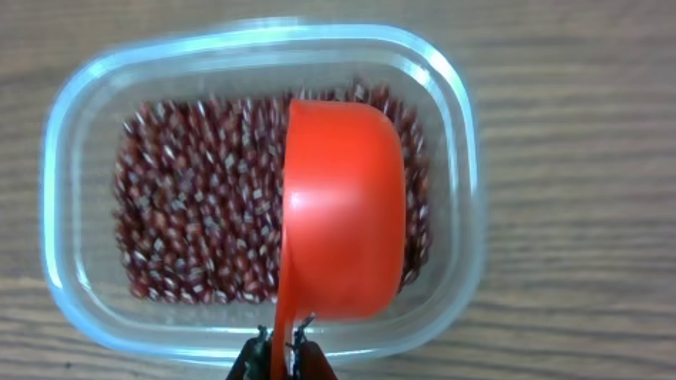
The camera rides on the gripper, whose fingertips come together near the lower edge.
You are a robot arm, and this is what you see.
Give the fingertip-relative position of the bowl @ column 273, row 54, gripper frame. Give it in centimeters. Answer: 0.8 cm left / 4.7 cm up / 10.4 cm forward
